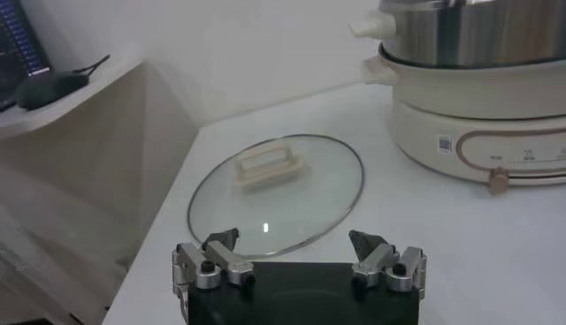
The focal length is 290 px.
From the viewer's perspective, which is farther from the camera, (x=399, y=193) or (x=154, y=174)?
(x=154, y=174)

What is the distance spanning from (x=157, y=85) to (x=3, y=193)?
0.616 metres

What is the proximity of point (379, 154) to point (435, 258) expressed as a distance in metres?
0.192

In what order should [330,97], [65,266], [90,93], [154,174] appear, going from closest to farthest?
1. [90,93]
2. [330,97]
3. [154,174]
4. [65,266]

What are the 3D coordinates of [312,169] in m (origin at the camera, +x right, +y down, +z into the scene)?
(0.044, 0.008, 0.460)

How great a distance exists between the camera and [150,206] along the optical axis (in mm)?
895

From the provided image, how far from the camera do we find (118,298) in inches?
13.93

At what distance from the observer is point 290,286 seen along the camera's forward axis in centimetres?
14.4

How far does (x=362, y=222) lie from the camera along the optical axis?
0.352 m

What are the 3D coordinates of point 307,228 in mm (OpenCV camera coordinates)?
(29, 80, 363)

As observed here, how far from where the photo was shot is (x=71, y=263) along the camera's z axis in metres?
1.021

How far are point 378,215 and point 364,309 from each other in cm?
24.0

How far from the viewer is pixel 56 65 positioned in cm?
66.3

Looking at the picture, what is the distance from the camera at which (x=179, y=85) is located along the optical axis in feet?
2.279

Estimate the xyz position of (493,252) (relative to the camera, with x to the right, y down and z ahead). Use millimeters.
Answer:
(201, 85, 277)

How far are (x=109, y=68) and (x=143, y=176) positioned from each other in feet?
1.137

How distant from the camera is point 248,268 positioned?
0.487 ft

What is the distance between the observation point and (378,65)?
1.257 feet

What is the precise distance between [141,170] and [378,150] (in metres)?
0.664

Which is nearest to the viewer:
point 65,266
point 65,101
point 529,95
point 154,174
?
point 529,95

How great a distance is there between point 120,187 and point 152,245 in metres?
0.525

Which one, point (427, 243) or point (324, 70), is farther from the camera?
point (324, 70)
